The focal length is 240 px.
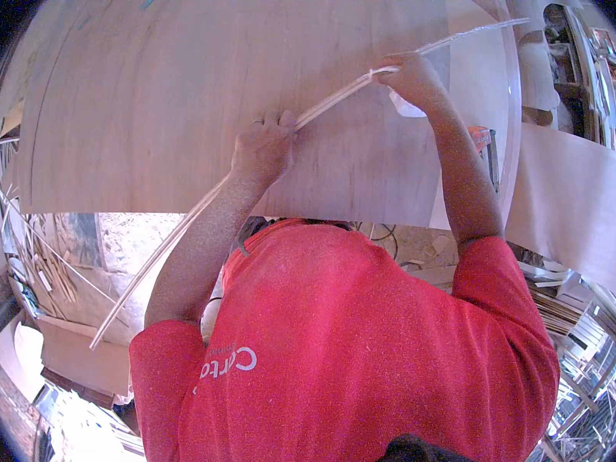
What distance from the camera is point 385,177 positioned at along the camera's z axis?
0.464 metres

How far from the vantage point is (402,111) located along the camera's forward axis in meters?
0.347

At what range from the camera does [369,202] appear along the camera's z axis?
1.561ft

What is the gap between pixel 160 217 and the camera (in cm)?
123.0

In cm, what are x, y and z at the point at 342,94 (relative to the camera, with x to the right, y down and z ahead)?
(5.6, -23.6, 35.7)

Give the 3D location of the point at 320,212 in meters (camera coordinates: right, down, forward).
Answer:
(0.025, -0.036, 0.464)

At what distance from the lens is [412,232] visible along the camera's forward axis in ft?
5.205

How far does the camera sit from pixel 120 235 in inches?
47.79

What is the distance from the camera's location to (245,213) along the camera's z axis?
0.325 meters

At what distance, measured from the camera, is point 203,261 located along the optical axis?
0.940 feet

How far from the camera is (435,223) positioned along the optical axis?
1.722 ft
